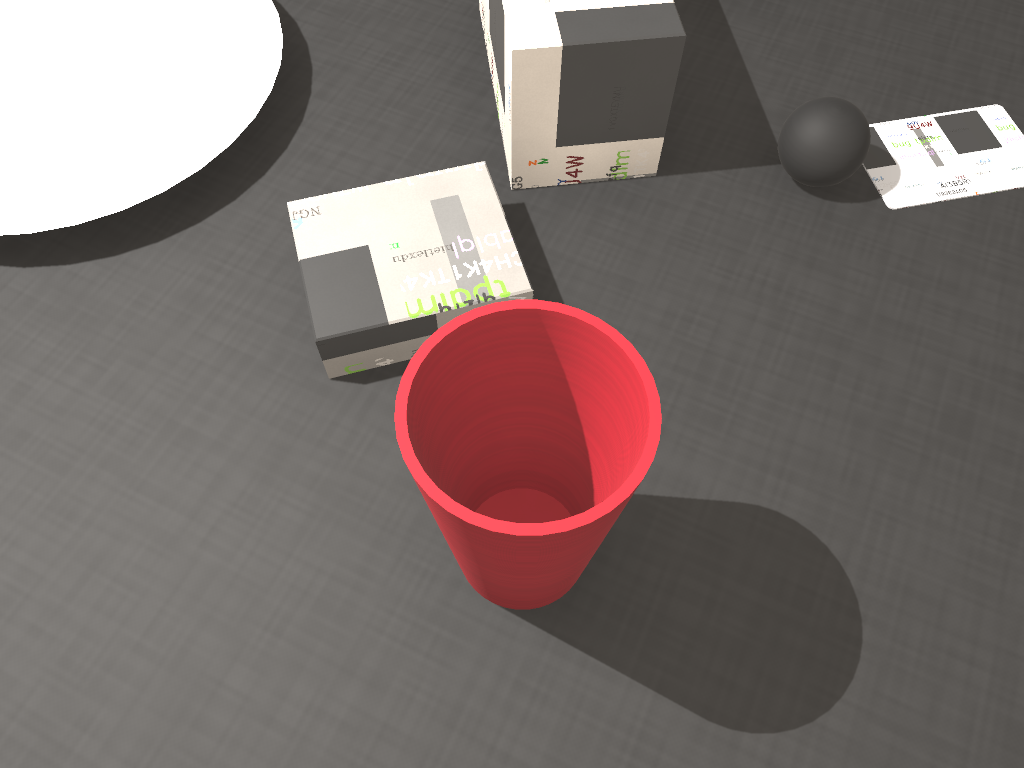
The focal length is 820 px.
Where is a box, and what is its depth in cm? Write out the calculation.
Location: (402, 263)
Edge pixels: (305, 291), (515, 244)
Apparent size = sqrt((515 - 305)^2 + (291 - 244)^2) = 215 px
Real size ≈ 8.6 cm
Depth = focal length * real size / apparent size = 820 * 8.6 / 215 = 32.8 cm
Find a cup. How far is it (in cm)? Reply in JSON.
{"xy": [526, 441], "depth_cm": 27.9}
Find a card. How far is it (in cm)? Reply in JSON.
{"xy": [945, 156], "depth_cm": 39.7}
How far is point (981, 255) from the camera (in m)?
0.37
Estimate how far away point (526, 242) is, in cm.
37.0
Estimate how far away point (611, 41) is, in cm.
32.1
